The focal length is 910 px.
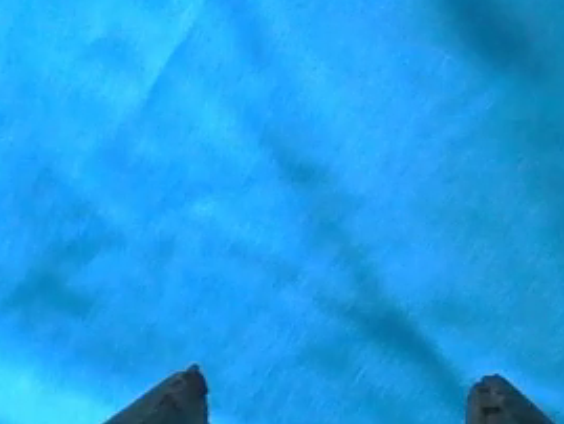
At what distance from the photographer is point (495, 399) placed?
0.123 metres

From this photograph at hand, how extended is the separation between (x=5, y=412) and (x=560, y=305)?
0.226m

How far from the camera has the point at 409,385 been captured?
0.254m

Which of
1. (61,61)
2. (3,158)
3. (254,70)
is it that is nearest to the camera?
(254,70)

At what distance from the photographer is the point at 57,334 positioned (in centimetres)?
32.8

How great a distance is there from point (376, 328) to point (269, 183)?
1.97 inches

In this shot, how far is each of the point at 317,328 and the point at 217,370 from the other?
3.8 cm

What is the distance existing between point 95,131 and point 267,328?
0.078 metres

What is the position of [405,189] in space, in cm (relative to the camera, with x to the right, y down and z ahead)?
(3.2, -0.5, 23.2)

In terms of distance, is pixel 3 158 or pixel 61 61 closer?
pixel 61 61

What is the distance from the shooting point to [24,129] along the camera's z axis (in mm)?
296

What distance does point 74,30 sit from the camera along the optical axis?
0.885ft

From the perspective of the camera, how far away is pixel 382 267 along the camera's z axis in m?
0.244

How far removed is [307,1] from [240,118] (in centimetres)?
3.9

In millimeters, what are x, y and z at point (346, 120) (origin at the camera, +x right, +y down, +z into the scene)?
(17, -23, 233)

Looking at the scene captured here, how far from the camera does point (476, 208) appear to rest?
0.222 m

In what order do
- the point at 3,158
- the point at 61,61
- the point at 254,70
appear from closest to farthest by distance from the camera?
1. the point at 254,70
2. the point at 61,61
3. the point at 3,158

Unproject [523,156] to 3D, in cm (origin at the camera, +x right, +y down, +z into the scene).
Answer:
(5.7, -1.3, 21.1)

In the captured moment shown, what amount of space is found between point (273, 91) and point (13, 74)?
0.302 ft

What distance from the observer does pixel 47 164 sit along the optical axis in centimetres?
29.7

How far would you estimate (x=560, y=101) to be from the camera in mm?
202

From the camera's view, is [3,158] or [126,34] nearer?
[126,34]
